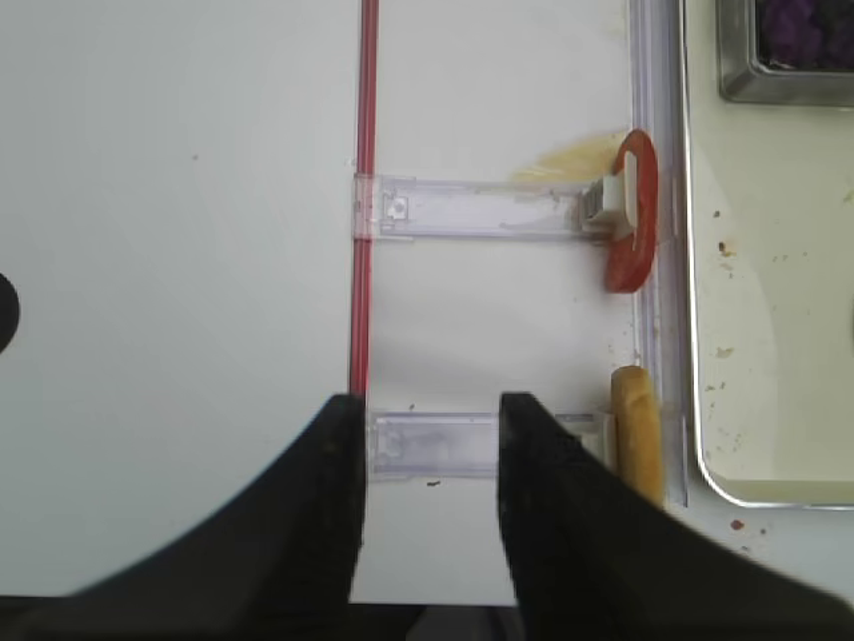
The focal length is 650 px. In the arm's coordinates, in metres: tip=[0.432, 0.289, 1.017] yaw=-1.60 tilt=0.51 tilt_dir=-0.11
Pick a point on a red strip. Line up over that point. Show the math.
Red strip: pixel (360, 314)
Going straight down, the gripper lands at: (407, 397)
Gap right in the image ≈ -0.026 m
Gap up in the image ≈ 0.047 m
Image right, in the arm's axes = (cos(yaw), sin(yaw)) = (cos(-1.60), sin(-1.60)) = (-0.029, -1.000)
Image up, in the arm's axes = (-sin(yaw), cos(yaw)) = (1.000, -0.029)
Move = gap right · image right + gap up · image up = -0.026 · (-0.029, -1.000) + 0.047 · (1.000, -0.029) = (0.048, 0.025) m
New position = tip + move = (0.432, 0.289) + (0.048, 0.025) = (0.480, 0.314) m
Length of the move = √(0.048² + 0.025²) = 0.054 m
Lined up already (within 0.02 m)? 0.054 ≥ 0.02, so no
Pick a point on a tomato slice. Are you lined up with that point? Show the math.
Tomato slice: pixel (633, 253)
Going straight down, the gripper lands at: (407, 397)
Gap right in the image ≈ 0.117 m
Gap up in the image ≈ 0.074 m
Image right, in the arm's axes = (cos(yaw), sin(yaw)) = (cos(-1.60), sin(-1.60)) = (-0.029, -1.000)
Image up, in the arm's axes = (-sin(yaw), cos(yaw)) = (1.000, -0.029)
Move = gap right · image right + gap up · image up = 0.117 · (-0.029, -1.000) + 0.074 · (1.000, -0.029) = (0.071, -0.119) m
New position = tip + move = (0.432, 0.289) + (0.071, -0.119) = (0.503, 0.170) m
Length of the move = √(0.071² + (-0.119)²) = 0.139 m
Lined up (within 0.02 m)? 0.139 ≥ 0.02, so no
